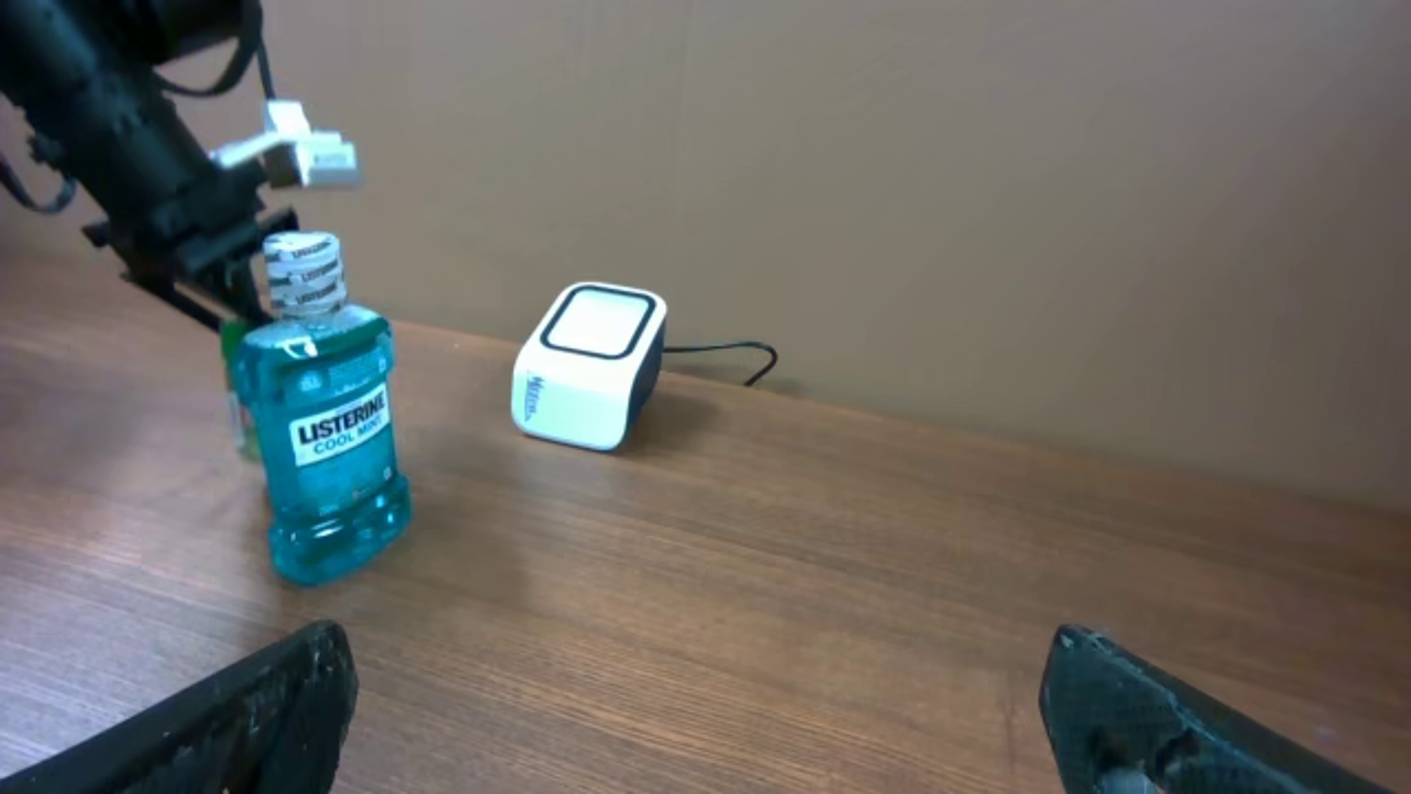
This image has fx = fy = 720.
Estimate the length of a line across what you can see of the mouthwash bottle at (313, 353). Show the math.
Actual span ≈ 17.4 cm
Endpoints: (300, 233), (338, 577)
Span in the image = sqrt((338 - 300)^2 + (577 - 233)^2) = 346 px
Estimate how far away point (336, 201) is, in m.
0.71
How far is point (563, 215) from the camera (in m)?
0.66
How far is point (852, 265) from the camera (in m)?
0.61
